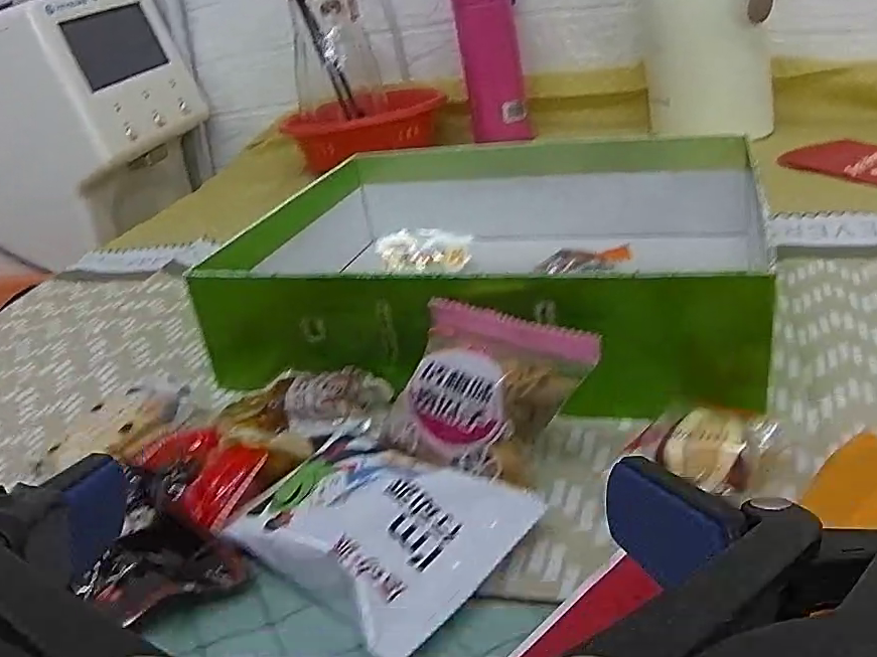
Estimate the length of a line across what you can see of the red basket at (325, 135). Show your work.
True span ≈ 15.0 cm
Edge pixels: (299, 145), (438, 109)
Apparent span = √((438 - 299)² + (145 - 109)²) = 144 px
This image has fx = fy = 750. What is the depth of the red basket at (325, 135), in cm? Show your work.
Distance = focal length · true span / apparent span = 750 · 15.0 / 144 = 78.1 cm
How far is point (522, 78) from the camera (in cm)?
77.2
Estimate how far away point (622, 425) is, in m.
0.303
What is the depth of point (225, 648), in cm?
23.1
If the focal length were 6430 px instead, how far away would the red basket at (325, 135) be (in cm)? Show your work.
Distance = focal length · true span / apparent span = 6430 · 15.0 / 144 = 669.8 cm
